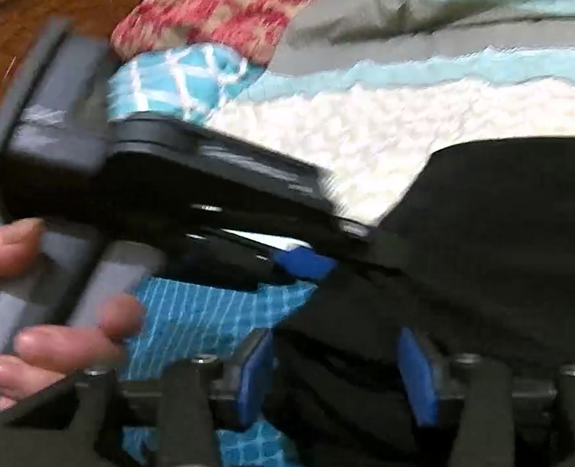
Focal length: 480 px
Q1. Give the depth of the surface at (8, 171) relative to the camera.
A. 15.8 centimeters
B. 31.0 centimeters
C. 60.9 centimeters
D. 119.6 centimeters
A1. A.

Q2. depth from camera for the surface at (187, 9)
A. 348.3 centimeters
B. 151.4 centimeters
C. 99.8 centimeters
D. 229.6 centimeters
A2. C.

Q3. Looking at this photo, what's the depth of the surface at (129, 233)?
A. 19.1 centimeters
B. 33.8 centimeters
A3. A.

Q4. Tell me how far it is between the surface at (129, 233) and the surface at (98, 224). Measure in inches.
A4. 0.5 inches

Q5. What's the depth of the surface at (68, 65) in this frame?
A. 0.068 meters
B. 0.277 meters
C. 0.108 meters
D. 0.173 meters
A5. D.

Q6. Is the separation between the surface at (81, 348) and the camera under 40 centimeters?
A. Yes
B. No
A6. A.

